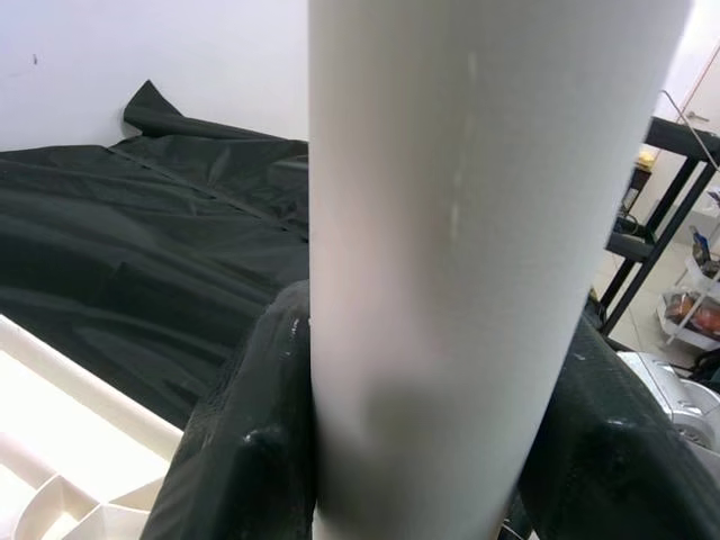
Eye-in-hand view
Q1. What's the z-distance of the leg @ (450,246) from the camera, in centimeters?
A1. Looking through the camera, the leg @ (450,246) is about 5.3 centimeters away.

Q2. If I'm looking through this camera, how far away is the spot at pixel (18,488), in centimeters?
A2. From where the picture was taken, the spot at pixel (18,488) is about 24.6 centimeters away.

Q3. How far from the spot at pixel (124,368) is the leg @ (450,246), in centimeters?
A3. The Euclidean distance from the leg @ (450,246) to the spot at pixel (124,368) measures 34.7 centimeters.

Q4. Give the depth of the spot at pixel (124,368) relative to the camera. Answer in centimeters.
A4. Looking through the camera, the spot at pixel (124,368) is about 33.7 centimeters away.

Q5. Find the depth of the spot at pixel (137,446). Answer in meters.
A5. The spot at pixel (137,446) sits 0.285 meters from the camera.

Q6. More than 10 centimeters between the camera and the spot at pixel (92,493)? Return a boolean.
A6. true

